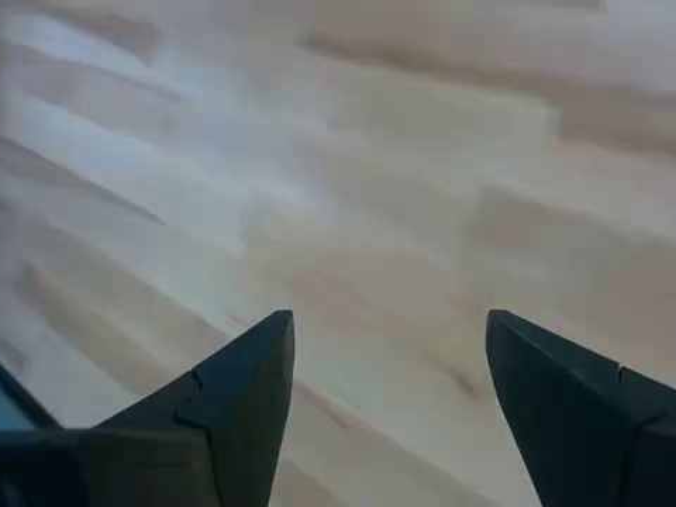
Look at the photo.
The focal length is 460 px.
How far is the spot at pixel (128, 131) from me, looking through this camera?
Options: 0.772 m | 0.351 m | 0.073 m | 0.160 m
0.351 m
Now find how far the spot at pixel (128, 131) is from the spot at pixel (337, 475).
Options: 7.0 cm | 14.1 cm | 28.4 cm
28.4 cm
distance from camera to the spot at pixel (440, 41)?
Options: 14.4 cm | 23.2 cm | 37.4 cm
23.2 cm
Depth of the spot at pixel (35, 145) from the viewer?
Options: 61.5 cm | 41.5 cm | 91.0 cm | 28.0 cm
41.5 cm
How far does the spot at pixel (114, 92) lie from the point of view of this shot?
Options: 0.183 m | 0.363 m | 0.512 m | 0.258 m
0.363 m
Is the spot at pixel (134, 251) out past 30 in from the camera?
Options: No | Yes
No
